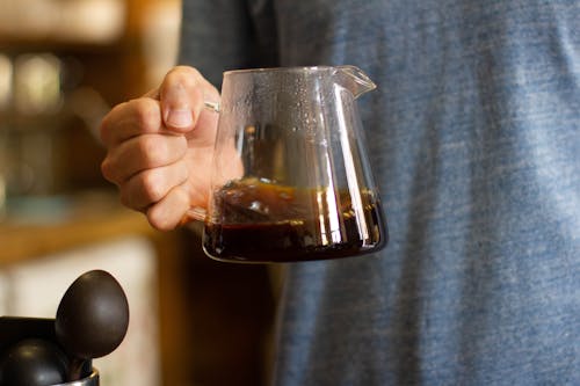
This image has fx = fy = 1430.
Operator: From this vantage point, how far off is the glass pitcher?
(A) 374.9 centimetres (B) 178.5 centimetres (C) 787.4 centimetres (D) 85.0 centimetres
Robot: (D) 85.0 centimetres
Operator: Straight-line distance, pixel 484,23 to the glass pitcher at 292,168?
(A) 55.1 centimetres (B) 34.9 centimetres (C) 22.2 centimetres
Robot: (C) 22.2 centimetres
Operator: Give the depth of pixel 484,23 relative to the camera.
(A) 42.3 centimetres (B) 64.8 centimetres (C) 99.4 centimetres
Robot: (C) 99.4 centimetres
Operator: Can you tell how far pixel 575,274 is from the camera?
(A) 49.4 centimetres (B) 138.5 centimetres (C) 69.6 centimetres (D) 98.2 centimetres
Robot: (D) 98.2 centimetres
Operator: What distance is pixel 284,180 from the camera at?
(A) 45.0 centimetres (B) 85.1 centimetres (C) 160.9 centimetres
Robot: (B) 85.1 centimetres
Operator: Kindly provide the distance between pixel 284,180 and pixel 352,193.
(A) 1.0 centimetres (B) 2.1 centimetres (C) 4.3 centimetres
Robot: (C) 4.3 centimetres
